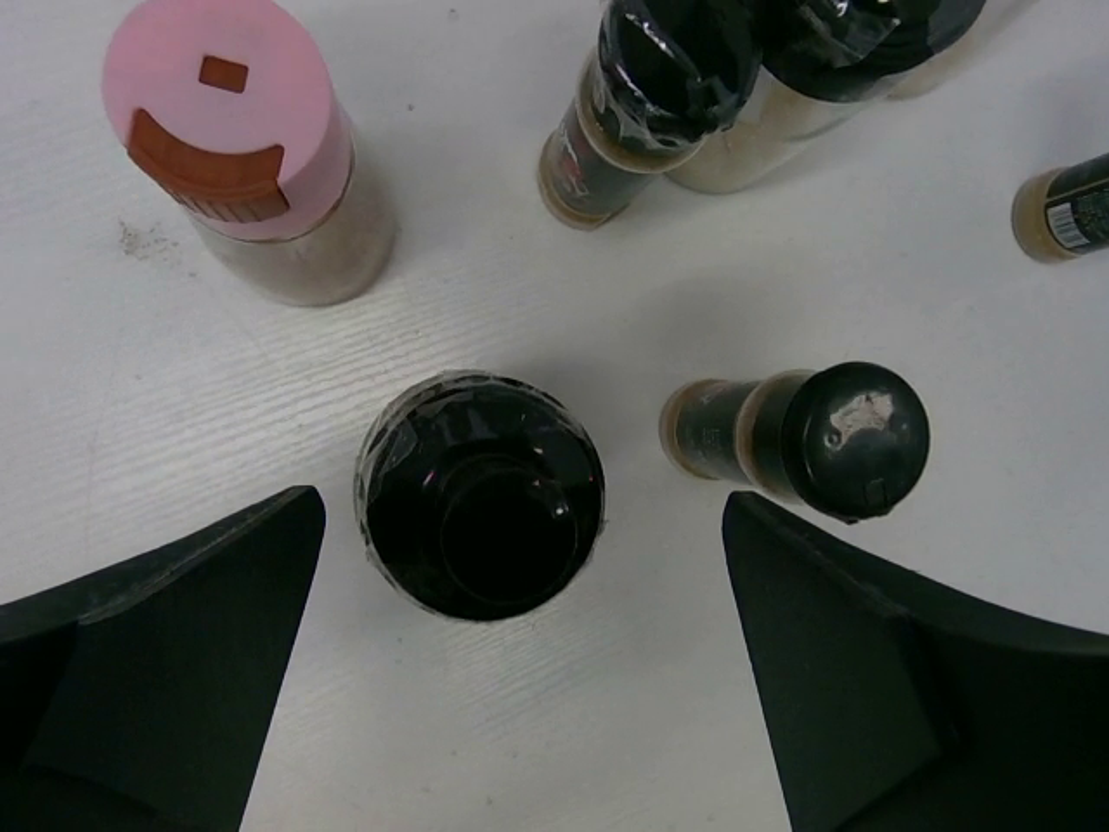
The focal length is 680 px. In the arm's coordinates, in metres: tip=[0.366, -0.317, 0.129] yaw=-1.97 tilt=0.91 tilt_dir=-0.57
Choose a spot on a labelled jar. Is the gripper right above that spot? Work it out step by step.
Labelled jar: at (834, 441)
Where the gripper would land: (522, 504)
Gap right in the picture ~ 0.078 m
Gap up in the picture ~ 0.013 m
Picture right, in the arm's axes = (cos(yaw), sin(yaw)) = (cos(-1.97), sin(-1.97)) = (-0.389, -0.921)
Picture up, in the arm's axes = (-sin(yaw), cos(yaw)) = (0.921, -0.389)
Move = gap right * picture right + gap up * picture up = 0.078 * (-0.389, -0.921) + 0.013 * (0.921, -0.389) = (-0.018, -0.077) m
Goal = tip + move = (0.366, -0.317) + (-0.018, -0.077) = (0.348, -0.394) m
Length of the move = sqrt((-0.018)**2 + (-0.077)**2) = 0.079 m
Lined up (within 0.02 m)? 0.079 >= 0.02, so no
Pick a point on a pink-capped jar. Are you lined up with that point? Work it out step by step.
Pink-capped jar: at (226, 111)
Where the gripper would land: (522, 504)
Gap right in the picture ~ -0.063 m
Gap up in the picture ~ 0.082 m
Picture right, in the arm's axes = (cos(yaw), sin(yaw)) = (cos(-1.97), sin(-1.97)) = (-0.389, -0.921)
Picture up, in the arm's axes = (-sin(yaw), cos(yaw)) = (0.921, -0.389)
Move = gap right * picture right + gap up * picture up = -0.063 * (-0.389, -0.921) + 0.082 * (0.921, -0.389) = (0.100, 0.026) m
Goal = tip + move = (0.366, -0.317) + (0.100, 0.026) = (0.466, -0.291) m
Length of the move = sqrt(0.100**2 + 0.026**2) = 0.103 m
Lined up (within 0.02 m)? 0.103 >= 0.02, so no
